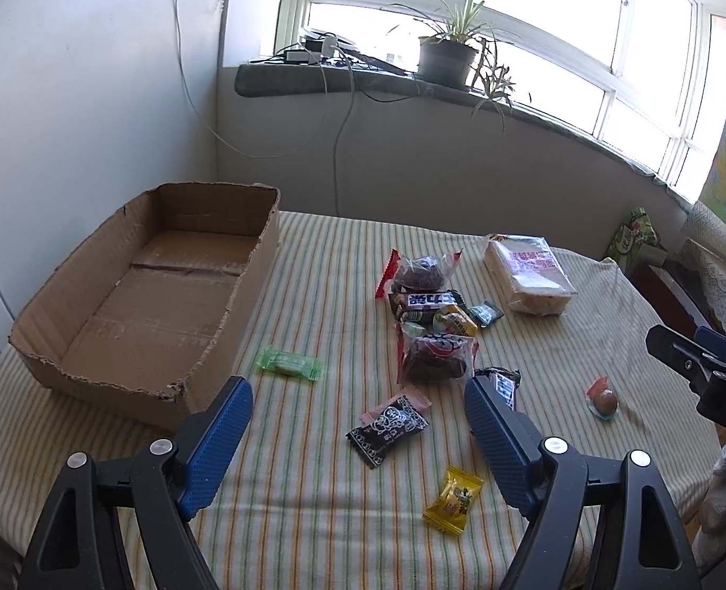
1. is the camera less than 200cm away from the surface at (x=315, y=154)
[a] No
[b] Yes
[b] Yes
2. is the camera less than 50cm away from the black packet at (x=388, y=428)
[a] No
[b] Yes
[b] Yes
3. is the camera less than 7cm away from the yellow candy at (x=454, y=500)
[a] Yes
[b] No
[b] No
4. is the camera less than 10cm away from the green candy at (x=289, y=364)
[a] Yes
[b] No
[b] No
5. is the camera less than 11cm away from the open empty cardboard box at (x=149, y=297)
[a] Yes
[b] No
[b] No
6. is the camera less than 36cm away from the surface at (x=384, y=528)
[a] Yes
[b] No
[a] Yes
